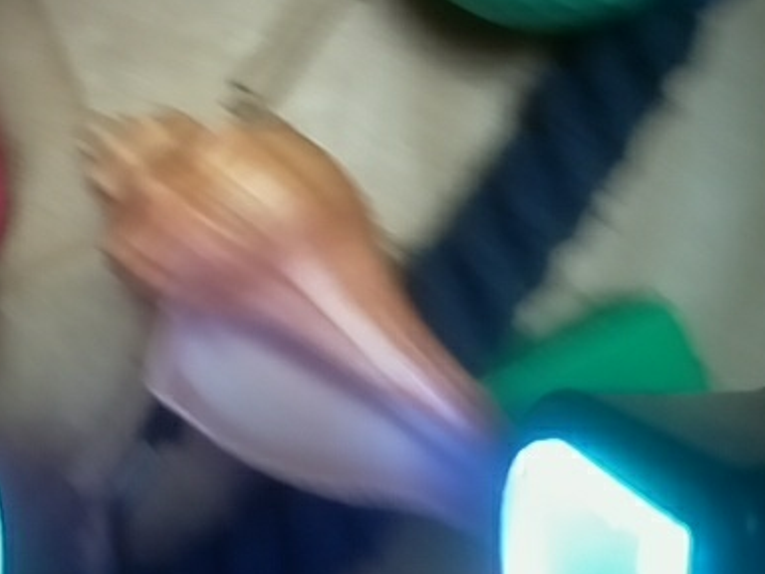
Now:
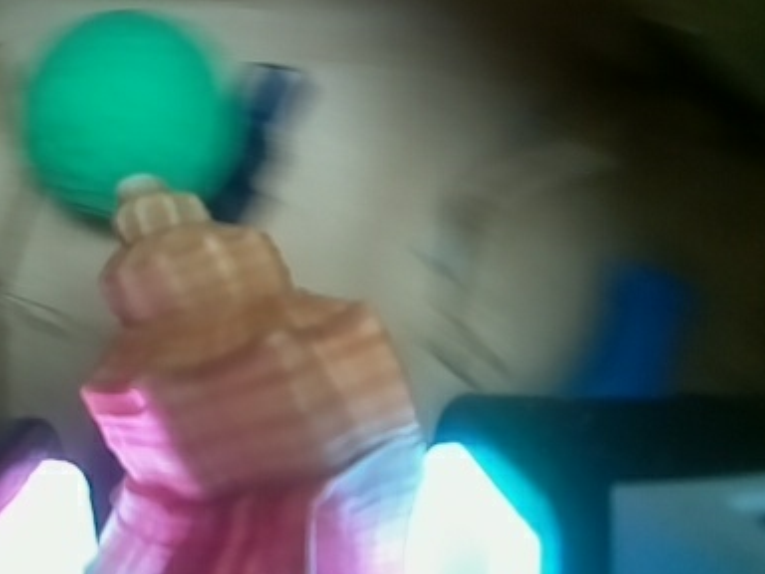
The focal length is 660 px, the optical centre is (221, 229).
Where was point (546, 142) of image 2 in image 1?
out of view
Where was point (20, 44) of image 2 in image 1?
out of view
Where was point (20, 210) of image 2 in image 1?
[317, 31]
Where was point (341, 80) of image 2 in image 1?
out of view
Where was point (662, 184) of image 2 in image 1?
out of view
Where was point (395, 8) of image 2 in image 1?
out of view
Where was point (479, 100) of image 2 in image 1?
out of view
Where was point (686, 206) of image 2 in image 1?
out of view
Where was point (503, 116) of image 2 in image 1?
out of view
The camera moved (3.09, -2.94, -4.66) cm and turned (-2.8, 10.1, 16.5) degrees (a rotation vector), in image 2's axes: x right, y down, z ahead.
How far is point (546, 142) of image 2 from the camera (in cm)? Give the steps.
Match in image 1: out of view, so can't triangulate
Depth by eye ≈ 15.7 cm
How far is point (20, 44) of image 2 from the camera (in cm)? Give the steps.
Match in image 1: out of view, so can't triangulate
Depth by eye ≈ 13.9 cm
